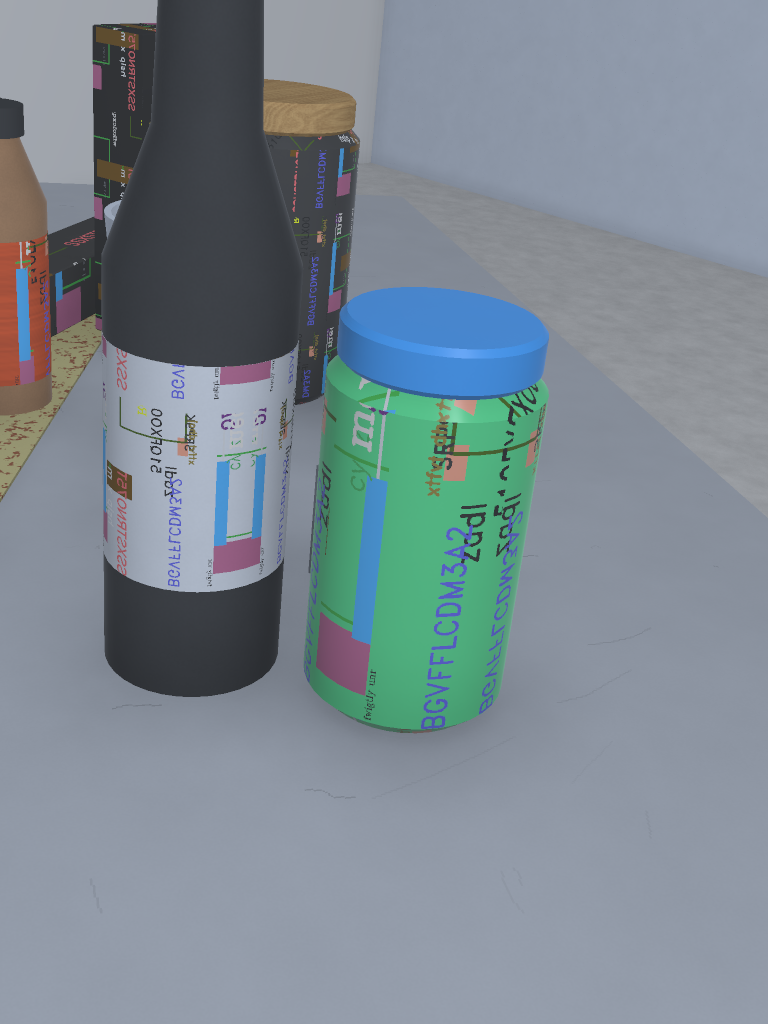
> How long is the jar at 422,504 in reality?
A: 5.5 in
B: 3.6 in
A
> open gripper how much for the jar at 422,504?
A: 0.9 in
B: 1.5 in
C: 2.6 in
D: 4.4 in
C
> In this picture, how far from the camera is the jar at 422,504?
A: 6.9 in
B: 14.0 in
B
